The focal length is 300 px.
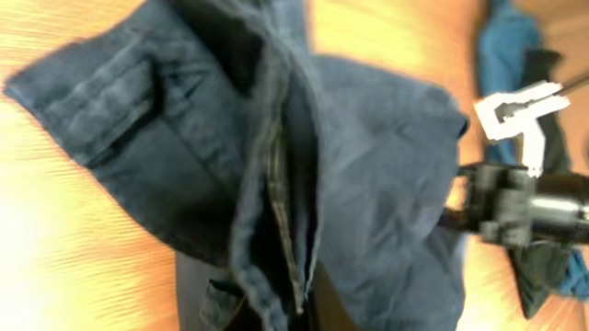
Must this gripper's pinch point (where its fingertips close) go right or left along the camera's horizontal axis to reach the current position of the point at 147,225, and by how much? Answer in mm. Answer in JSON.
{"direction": "left", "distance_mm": 85}

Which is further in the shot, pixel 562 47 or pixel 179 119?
pixel 562 47

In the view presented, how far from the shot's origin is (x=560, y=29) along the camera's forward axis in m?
0.685

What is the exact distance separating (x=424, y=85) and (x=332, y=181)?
0.180 meters

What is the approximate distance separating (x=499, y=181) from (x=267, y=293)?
25.5 centimetres

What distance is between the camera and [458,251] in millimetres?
303

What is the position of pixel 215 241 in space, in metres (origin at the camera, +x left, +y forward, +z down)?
(0.048, 0.180, 0.045)

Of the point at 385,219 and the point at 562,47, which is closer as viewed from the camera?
the point at 385,219

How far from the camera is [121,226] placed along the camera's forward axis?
16.7 centimetres

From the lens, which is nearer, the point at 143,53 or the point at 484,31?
the point at 143,53

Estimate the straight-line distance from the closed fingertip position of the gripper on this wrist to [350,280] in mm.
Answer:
163

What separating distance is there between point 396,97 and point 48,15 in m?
0.275

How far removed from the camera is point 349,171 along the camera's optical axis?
259 mm

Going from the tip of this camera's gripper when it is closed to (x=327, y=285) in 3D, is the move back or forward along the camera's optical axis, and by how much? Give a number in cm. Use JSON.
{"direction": "back", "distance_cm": 2.2}

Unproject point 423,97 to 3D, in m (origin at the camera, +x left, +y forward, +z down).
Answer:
(-0.141, 0.326, -0.076)

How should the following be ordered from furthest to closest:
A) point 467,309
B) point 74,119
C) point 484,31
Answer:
point 484,31 > point 467,309 > point 74,119

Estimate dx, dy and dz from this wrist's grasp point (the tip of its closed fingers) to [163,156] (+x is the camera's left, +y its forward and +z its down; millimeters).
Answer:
(77, 80, -39)

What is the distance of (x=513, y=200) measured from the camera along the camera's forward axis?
0.235 meters

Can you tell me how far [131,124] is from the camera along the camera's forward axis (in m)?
0.165

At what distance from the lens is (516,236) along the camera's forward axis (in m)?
0.230

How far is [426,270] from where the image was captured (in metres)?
0.278

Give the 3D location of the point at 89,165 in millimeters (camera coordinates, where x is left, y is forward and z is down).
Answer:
(110, 159, 0)

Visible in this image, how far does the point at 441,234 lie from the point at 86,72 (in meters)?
0.313

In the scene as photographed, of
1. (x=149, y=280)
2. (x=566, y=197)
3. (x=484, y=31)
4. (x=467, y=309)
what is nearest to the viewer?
(x=149, y=280)

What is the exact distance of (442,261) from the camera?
11.35 inches

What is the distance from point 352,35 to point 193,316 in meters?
0.275

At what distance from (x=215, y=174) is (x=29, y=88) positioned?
0.327 ft
